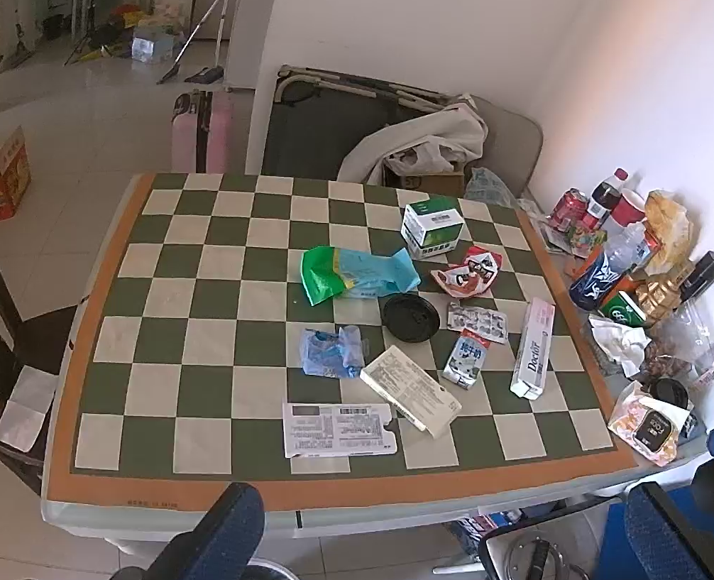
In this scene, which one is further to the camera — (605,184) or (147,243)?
(605,184)

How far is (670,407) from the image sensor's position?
0.613 metres

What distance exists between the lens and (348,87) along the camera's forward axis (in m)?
1.385

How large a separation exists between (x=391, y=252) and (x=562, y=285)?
1.306 feet

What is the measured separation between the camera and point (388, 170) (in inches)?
58.34

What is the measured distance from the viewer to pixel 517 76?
1.379 metres

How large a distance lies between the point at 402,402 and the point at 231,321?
289mm

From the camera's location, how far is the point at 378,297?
753mm

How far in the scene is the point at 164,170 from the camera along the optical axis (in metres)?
2.003

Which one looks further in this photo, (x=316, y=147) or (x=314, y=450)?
(x=316, y=147)

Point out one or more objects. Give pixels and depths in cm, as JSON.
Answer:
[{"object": "green-and-cream checkered table", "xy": [171, 444], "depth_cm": 50.8}, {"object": "crumpled blue wrapper", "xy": [331, 353], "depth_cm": 65.2}, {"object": "black lid", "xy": [410, 317], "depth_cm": 73.1}, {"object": "small milk carton", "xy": [465, 360], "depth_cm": 69.6}, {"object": "white box", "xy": [412, 388], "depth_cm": 64.0}, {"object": "flat paper slip", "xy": [338, 429], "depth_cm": 57.2}]

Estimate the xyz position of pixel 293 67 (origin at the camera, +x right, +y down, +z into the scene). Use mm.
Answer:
(-258, -795, 1401)

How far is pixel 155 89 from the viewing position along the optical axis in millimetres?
2590

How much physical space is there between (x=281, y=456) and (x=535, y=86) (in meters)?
1.504

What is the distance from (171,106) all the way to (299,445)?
2643mm

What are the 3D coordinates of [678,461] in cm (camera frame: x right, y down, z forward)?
(64.6, 33.6, 65.3)

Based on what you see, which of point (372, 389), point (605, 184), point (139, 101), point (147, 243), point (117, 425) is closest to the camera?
point (117, 425)

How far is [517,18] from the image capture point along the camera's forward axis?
1226 millimetres
